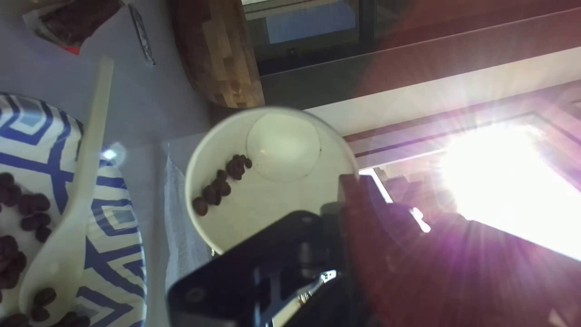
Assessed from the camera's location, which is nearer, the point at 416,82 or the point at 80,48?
the point at 80,48

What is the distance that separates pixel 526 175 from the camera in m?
1.016

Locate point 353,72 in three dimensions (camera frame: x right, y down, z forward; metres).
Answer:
(0.189, -0.288, 1.037)

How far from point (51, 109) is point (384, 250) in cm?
16.0

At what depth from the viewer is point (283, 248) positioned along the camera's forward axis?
0.337ft

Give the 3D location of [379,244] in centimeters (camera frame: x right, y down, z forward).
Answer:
(2.6, 2.4, 9.9)

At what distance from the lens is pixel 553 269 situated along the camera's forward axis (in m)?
0.095

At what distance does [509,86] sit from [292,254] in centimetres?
114.8

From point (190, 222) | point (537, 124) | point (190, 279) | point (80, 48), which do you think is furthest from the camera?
point (537, 124)

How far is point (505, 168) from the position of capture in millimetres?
1046

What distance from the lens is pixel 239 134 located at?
0.211 metres

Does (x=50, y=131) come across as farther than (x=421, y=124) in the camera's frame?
No

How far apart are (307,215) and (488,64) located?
1.051 metres

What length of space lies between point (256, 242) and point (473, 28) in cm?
130.1

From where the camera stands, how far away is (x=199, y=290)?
85mm

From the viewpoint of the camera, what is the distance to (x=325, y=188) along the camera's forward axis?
21.4cm

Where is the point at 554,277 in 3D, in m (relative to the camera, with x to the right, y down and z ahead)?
(0.073, 0.032, 0.093)

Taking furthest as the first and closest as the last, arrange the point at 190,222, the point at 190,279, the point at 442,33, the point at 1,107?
the point at 442,33, the point at 190,222, the point at 1,107, the point at 190,279

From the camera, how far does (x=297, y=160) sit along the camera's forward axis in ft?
0.751

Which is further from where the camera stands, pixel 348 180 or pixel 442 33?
pixel 442 33

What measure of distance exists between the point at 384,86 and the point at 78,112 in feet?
2.787

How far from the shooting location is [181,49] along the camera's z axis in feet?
2.146

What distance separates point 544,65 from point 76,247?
121.7 cm
